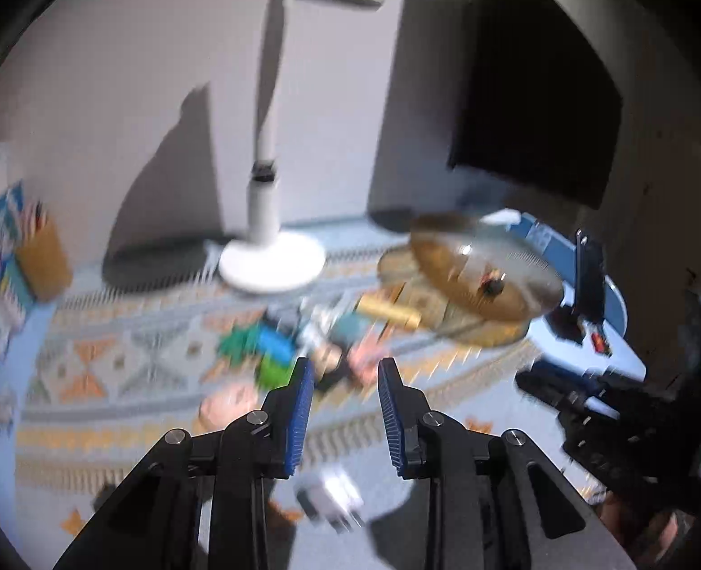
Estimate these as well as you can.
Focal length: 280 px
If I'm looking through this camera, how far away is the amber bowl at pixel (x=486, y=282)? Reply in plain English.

The depth is 41.2 cm.

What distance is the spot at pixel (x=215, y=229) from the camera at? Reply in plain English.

The camera is 43.4 cm from the spot at pixel (x=215, y=229).

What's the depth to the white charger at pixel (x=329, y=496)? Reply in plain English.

The camera is 17.0 cm from the white charger at pixel (x=329, y=496).

